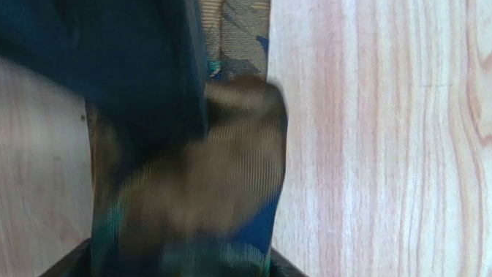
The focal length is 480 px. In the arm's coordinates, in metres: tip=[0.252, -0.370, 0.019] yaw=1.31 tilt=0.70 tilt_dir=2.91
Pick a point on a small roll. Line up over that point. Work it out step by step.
Small roll: pixel (188, 224)
Going straight down, the gripper lands at: (176, 255)
Offset right in the image ~ 0.003 m
Offset up in the image ~ 0.018 m
Image right, in the arm's axes = (cos(yaw), sin(yaw)) = (cos(1.31), sin(1.31)) = (0.258, 0.966)
Image up, in the arm's axes = (-sin(yaw), cos(yaw)) = (-0.966, 0.258)
Move = offset right * image right + offset up * image up = 0.003 * (0.258, 0.966) + 0.018 * (-0.966, 0.258) = (-0.017, 0.008) m
Target = tip + move = (0.252, -0.370) + (-0.017, 0.008) = (0.235, -0.362) m
Length of the move = sqrt((-0.017)**2 + 0.008**2) = 0.019 m
Lined up already (within 0.02 m)? 0.019 < 0.02, so yes
